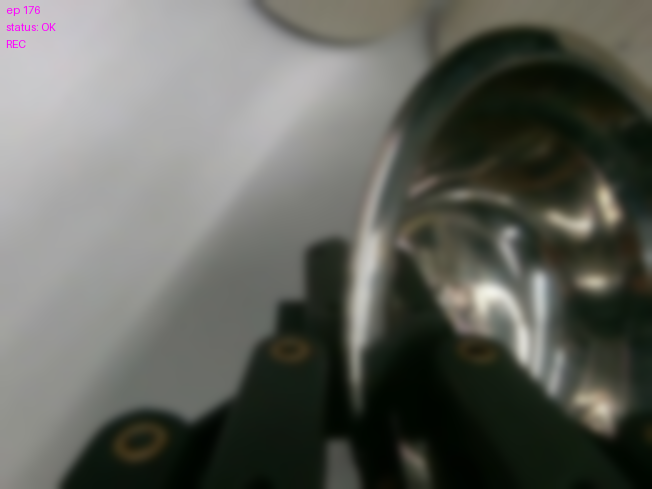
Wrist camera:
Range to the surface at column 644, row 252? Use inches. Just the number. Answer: 5.4
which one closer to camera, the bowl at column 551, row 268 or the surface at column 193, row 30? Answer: bowl at column 551, row 268
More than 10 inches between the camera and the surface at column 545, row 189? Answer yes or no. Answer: No.
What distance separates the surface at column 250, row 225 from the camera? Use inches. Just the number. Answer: 6.2
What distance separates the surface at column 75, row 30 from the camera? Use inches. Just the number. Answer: 6.2
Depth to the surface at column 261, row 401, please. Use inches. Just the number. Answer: 2.4
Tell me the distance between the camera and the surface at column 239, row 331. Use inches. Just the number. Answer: 5.8
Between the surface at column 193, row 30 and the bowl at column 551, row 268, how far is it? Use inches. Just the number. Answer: 6.0
